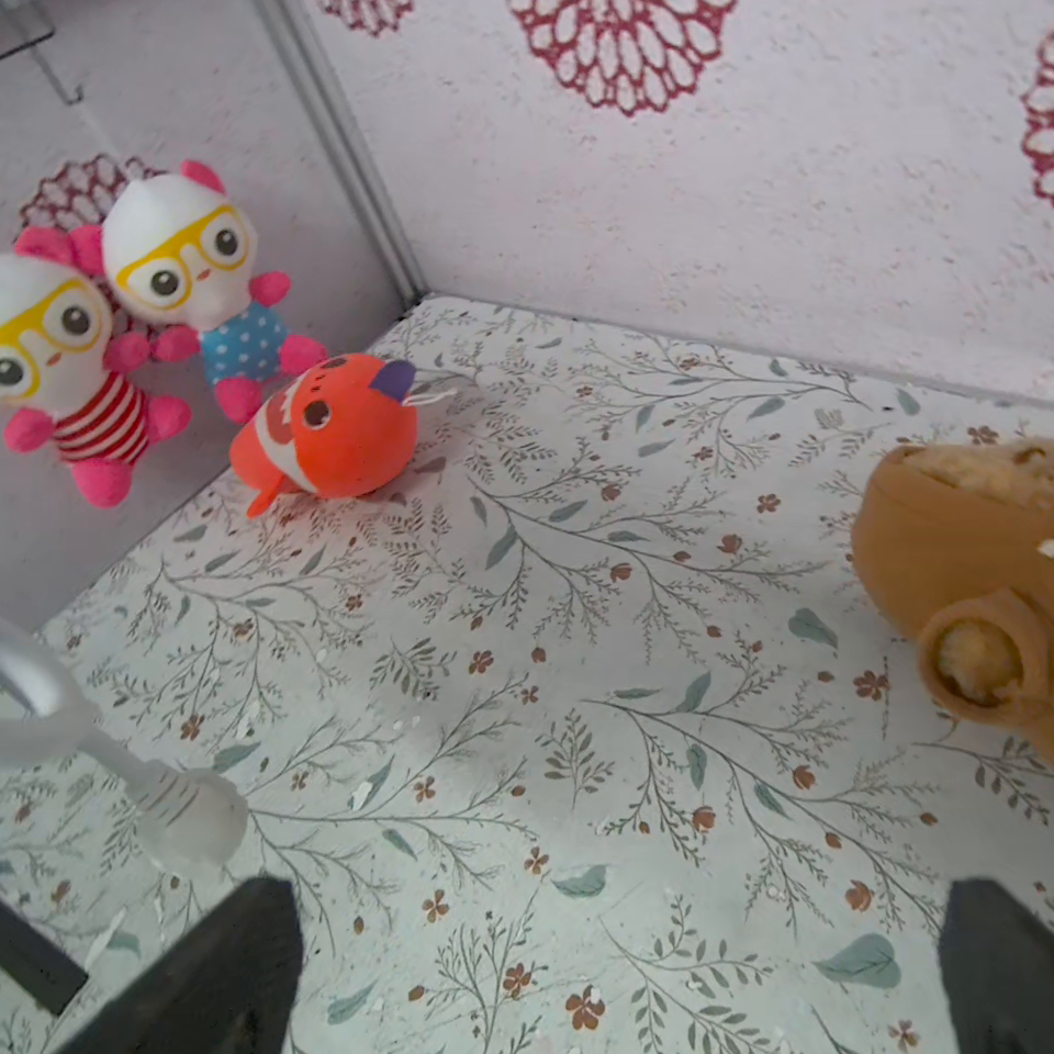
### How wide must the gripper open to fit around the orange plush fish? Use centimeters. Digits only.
9.8

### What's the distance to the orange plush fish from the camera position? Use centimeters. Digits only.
55.0

